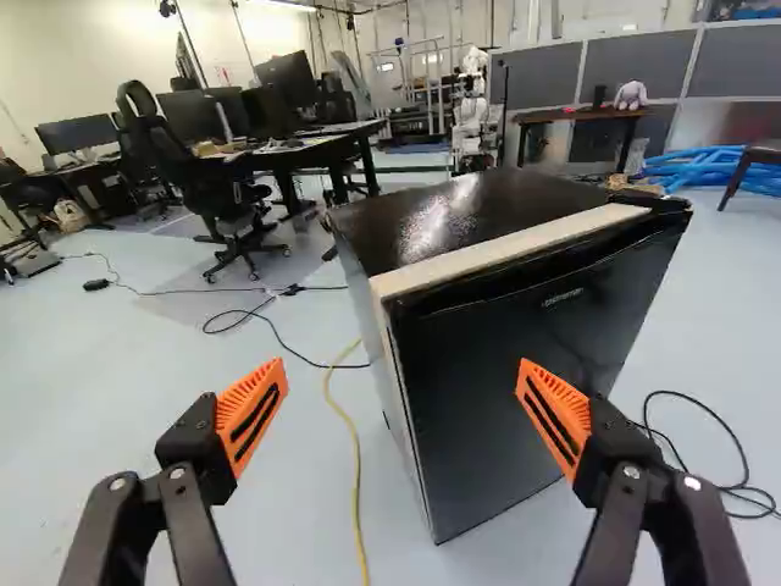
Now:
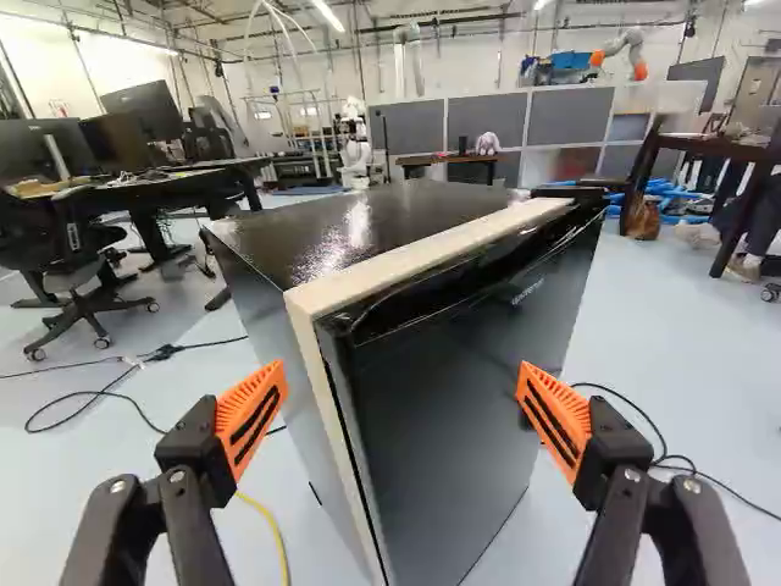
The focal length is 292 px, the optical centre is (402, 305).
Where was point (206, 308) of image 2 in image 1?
[323, 258]
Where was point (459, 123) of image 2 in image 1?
[599, 70]
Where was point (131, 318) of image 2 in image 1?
[272, 258]
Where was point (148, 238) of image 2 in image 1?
[285, 193]
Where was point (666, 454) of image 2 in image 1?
[748, 482]
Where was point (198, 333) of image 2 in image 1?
[316, 278]
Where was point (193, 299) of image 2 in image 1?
[314, 249]
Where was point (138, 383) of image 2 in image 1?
[274, 310]
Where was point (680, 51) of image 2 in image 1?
out of view
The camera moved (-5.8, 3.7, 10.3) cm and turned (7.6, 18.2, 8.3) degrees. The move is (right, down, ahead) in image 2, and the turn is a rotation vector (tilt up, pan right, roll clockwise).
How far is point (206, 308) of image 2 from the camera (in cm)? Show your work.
In image 1: (323, 258)
Lens distortion: small
Corrected for the turn = (323, 258) rotated by (-7.6, -18.2, -8.3) degrees = (207, 314)
Parallax in y = 314 - 308 = 6 px, too small to triangulate
Estimated depth ≈ 181.1 cm
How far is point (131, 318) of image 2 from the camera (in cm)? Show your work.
In image 1: (272, 258)
Lens distortion: small
Corrected for the turn = (272, 258) rotated by (-7.6, -18.2, -8.3) degrees = (135, 322)
Parallax in x = 135 - 131 = 4 px, too small to triangulate
Estimated depth ≈ 178.4 cm
